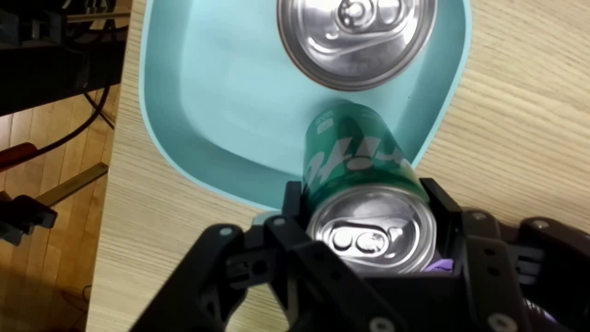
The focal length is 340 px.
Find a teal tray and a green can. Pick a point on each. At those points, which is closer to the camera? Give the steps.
Teal tray: at (232, 103), depth ~ 24.0 cm
Green can: at (365, 197), depth ~ 13.0 cm
Comparison: 13.0 < 24.0
Closer to the camera: green can
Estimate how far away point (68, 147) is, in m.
1.093
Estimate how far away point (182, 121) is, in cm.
24.4
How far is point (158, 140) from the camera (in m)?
0.224
